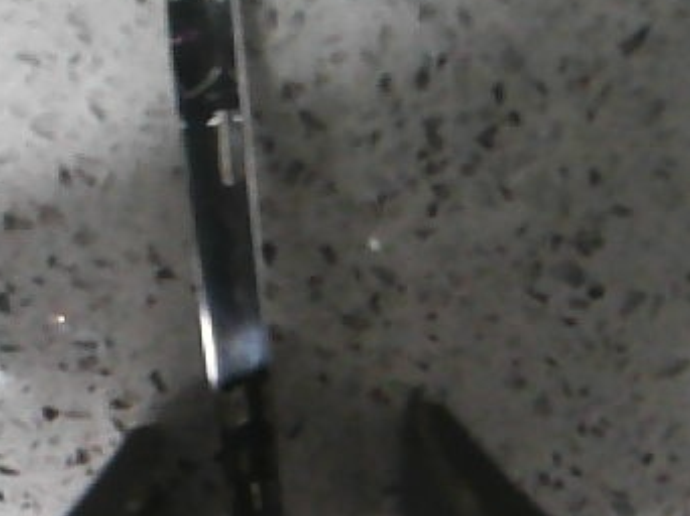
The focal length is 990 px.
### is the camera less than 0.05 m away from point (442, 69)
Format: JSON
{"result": false}

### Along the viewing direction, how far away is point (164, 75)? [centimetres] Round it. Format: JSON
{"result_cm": 11}

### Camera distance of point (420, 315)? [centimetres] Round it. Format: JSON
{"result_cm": 12}

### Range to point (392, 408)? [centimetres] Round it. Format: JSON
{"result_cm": 12}

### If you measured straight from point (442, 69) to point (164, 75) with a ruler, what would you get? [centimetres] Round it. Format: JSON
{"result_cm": 3}

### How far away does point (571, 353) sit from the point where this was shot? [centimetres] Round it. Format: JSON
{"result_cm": 12}

